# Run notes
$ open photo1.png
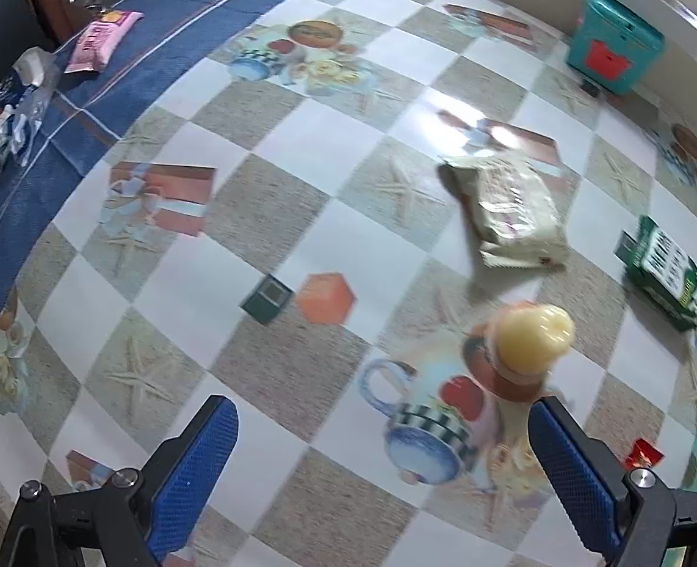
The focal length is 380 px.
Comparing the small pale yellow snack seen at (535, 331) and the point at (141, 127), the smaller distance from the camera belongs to the small pale yellow snack seen at (535, 331).
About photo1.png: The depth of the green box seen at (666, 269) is 18.0cm.
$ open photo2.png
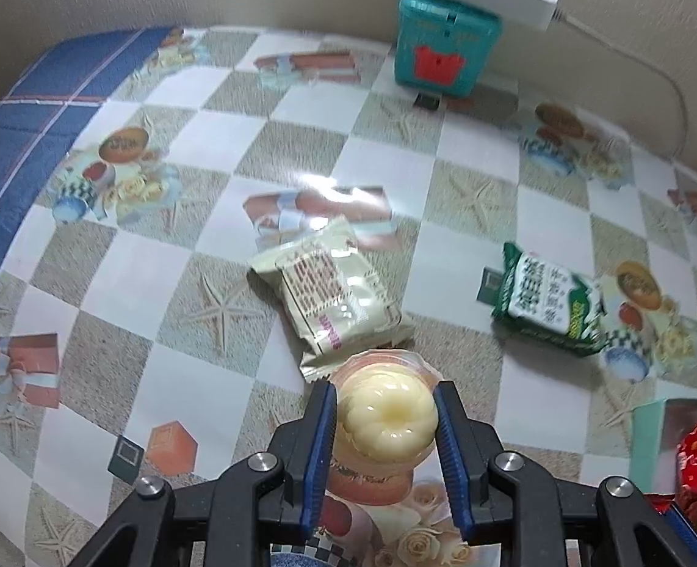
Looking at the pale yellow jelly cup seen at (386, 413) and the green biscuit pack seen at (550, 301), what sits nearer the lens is the pale yellow jelly cup.
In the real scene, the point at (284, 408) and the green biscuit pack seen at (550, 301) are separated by 15.9cm, point to point.
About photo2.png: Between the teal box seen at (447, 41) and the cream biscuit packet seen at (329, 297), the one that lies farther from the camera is the teal box.
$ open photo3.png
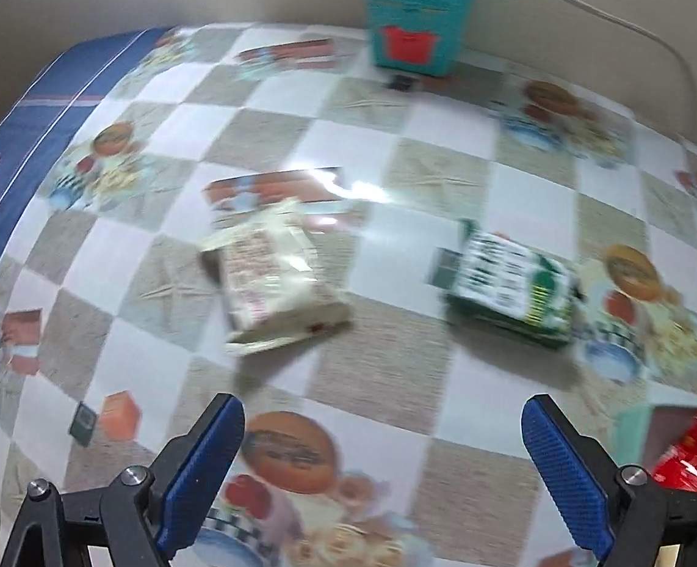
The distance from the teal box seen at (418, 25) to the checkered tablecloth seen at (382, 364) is 24.4cm.
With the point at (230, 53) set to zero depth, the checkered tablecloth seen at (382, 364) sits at -12.3cm.
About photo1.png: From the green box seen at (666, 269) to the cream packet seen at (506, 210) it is 12.3cm.
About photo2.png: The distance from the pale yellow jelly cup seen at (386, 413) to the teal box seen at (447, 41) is 27.1cm.
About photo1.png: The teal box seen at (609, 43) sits 22.1cm from the camera.
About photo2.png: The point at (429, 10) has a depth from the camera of 22.1cm.
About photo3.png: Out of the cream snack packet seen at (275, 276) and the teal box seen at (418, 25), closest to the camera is the cream snack packet.
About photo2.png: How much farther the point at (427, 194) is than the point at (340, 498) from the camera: 7.7cm.
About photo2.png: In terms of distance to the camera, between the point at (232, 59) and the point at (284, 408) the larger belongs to the point at (232, 59).
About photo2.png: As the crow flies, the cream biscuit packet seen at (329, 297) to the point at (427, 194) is 10.7cm.
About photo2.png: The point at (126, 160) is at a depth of 25.1cm.
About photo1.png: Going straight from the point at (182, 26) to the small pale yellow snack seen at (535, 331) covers 40.9cm.
